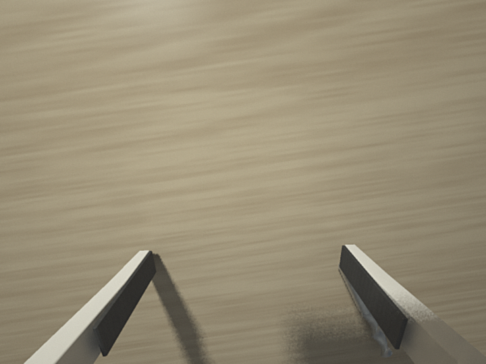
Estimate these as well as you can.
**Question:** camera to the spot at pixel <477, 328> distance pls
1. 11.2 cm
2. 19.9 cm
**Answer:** 1. 11.2 cm

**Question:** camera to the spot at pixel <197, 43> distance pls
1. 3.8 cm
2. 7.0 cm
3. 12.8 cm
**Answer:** 2. 7.0 cm

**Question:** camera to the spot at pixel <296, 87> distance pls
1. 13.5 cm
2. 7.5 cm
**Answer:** 2. 7.5 cm

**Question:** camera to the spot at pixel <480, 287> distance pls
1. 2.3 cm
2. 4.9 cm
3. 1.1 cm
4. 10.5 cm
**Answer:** 4. 10.5 cm

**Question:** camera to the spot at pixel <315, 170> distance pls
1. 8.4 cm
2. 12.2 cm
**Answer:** 1. 8.4 cm

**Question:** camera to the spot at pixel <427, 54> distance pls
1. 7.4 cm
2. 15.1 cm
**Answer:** 1. 7.4 cm

